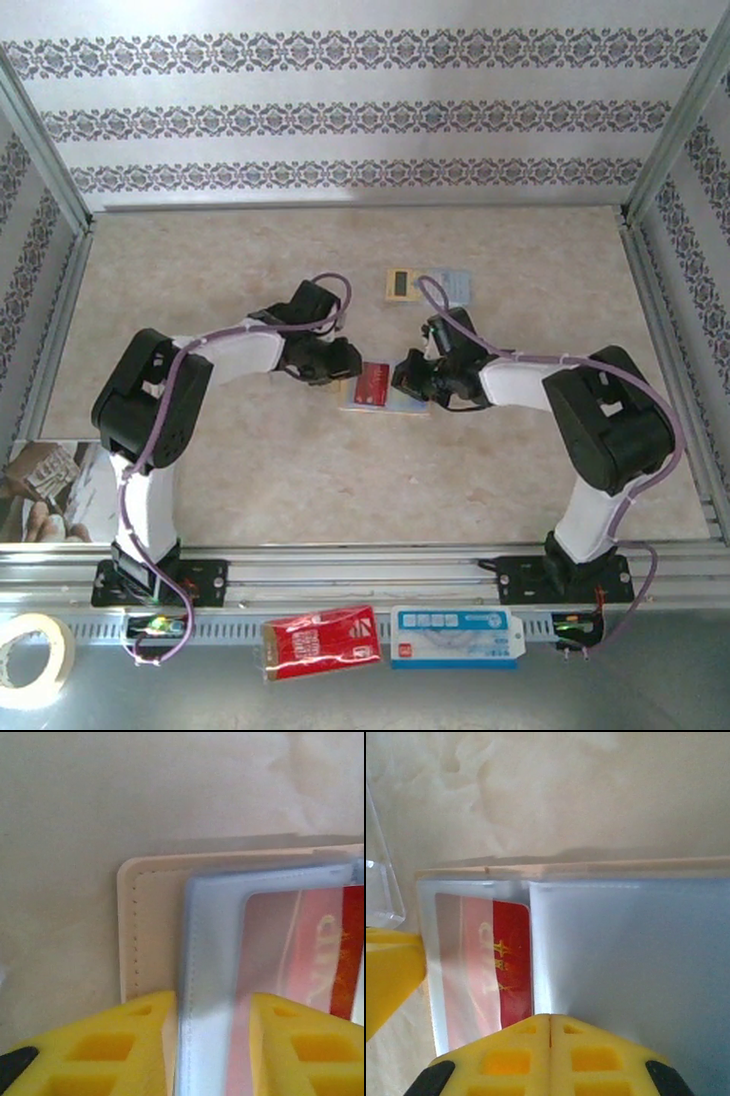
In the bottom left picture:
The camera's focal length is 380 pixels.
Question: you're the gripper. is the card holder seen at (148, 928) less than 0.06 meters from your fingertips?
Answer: yes

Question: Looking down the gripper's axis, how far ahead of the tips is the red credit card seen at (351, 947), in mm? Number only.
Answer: 31

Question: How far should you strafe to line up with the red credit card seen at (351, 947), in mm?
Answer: 46 right

